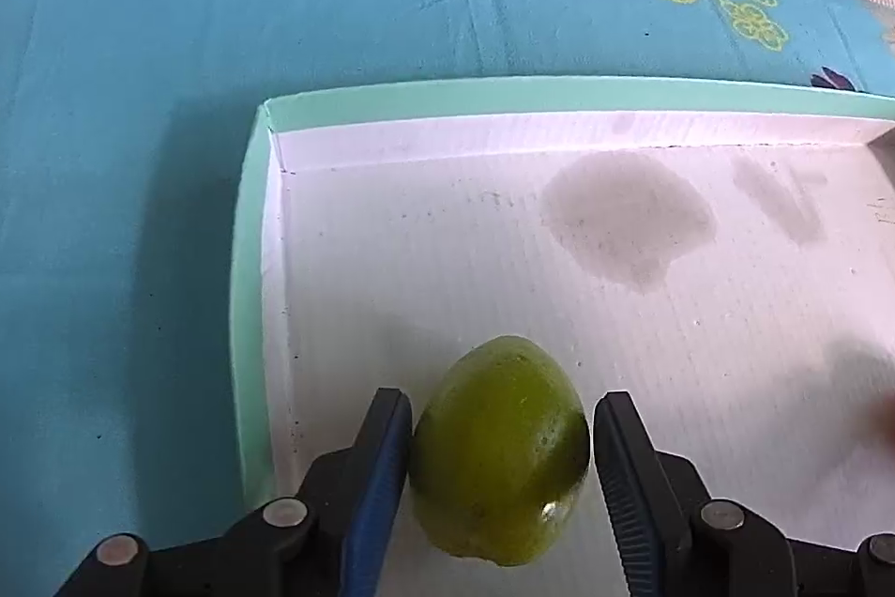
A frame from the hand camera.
<question>From the middle of the image, which direction, right or left, should a sideways sweep go so that it meets the blue flowered cloth near x=45, y=174 on its way to the border?</question>
<answer>left</answer>
<question>If the tray near x=247, y=267 were knocked straight sideways toward the farther of the photo's left and right edges, which edge would it head for, left or right?</question>
<answer>right</answer>
